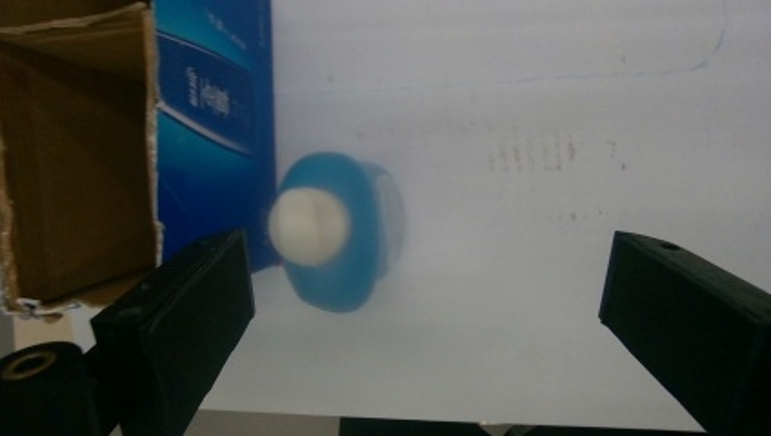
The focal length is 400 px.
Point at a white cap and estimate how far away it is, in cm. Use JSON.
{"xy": [310, 222], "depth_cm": 16.0}
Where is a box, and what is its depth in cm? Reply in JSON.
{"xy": [137, 171], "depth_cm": 30.7}
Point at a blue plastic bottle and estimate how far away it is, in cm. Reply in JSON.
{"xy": [335, 231], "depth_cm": 16.2}
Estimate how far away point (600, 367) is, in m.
0.340
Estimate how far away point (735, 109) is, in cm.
32.0
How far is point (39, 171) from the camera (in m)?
0.230
